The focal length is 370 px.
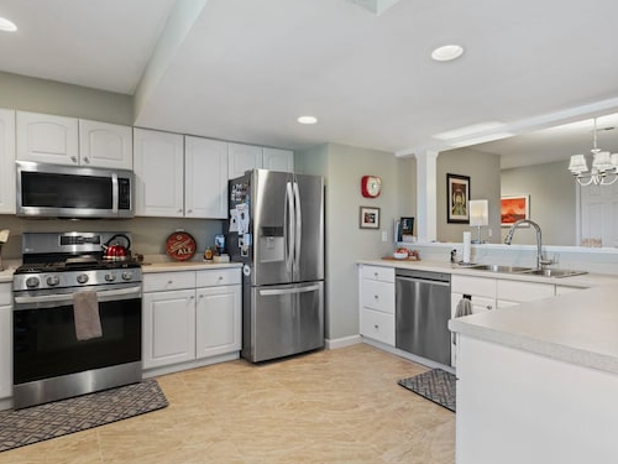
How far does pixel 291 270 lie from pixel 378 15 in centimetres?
242

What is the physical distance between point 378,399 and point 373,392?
11cm

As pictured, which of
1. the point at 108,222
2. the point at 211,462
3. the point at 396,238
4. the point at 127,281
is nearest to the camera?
the point at 211,462

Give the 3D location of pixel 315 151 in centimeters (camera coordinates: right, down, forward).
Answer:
(8, -88, 405)

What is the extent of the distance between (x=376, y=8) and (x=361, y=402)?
7.94 feet

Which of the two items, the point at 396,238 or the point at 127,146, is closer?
the point at 127,146

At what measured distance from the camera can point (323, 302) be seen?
3839 millimetres

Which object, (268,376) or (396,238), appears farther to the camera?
(396,238)

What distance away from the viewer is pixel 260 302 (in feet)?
11.1

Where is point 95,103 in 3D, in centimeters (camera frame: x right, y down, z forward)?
(-188, -114, 335)

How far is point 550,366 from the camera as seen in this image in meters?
0.89

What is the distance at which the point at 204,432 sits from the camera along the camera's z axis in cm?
228

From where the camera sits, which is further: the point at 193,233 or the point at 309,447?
the point at 193,233

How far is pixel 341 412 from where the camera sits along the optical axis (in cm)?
249

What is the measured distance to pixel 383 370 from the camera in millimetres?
3228

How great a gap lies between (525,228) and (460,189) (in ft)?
7.01

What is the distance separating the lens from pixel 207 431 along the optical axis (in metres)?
2.29

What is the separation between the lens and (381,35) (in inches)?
68.4

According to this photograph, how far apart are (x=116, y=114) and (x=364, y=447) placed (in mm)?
3360

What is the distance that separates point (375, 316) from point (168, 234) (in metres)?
2.27

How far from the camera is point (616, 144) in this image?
16.1 feet

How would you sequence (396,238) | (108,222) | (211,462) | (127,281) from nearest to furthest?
(211,462), (127,281), (108,222), (396,238)

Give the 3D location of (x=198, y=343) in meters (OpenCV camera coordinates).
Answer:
(-0.97, 0.98, 3.32)
